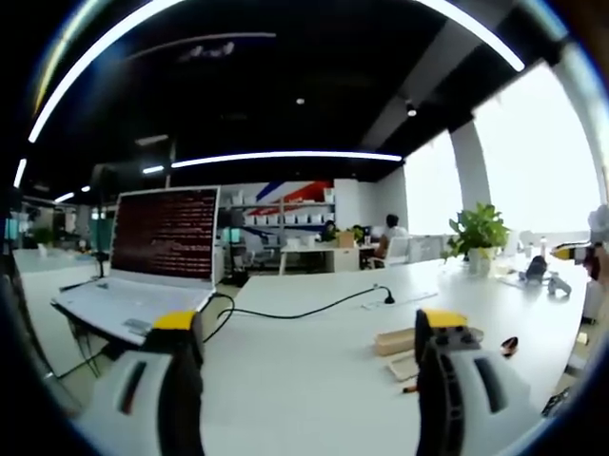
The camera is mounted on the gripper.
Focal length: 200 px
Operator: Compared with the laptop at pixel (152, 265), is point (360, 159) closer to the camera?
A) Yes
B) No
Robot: B
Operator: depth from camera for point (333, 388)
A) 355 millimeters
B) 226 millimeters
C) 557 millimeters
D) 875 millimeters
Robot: B
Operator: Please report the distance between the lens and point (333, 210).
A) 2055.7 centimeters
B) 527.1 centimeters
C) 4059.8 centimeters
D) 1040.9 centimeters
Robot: B
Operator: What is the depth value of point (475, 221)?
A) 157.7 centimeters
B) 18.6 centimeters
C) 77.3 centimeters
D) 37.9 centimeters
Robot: C
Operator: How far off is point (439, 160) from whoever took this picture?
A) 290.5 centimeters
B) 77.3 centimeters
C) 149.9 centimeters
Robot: A
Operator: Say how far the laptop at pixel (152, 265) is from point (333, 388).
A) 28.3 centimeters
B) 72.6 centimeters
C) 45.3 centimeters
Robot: C
